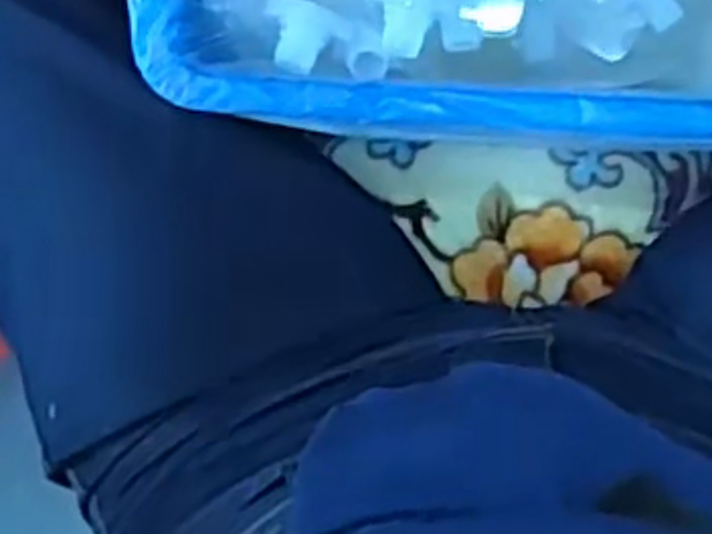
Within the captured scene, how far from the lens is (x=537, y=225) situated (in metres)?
0.583

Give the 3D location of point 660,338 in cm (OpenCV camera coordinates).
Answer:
(14.0, 3.2, 52.4)

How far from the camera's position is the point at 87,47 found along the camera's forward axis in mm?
532

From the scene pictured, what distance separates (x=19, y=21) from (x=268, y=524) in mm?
256

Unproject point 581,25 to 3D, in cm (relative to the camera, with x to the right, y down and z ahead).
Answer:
(12.0, -12.9, 59.3)

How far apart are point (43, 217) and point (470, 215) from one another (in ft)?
0.689

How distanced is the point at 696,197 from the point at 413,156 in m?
0.151

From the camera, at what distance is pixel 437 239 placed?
23.53 inches

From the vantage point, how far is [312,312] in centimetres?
56.8

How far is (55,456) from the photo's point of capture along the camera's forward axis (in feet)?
1.819

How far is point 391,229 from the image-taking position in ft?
1.950

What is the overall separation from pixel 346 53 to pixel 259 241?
103 mm

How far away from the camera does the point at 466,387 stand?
42.8 centimetres

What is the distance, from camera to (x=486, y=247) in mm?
592

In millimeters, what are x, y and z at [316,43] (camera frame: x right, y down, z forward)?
(-18, -102, 517)

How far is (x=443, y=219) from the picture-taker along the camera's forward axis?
59.6cm

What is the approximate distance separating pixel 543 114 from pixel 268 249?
5.96 inches
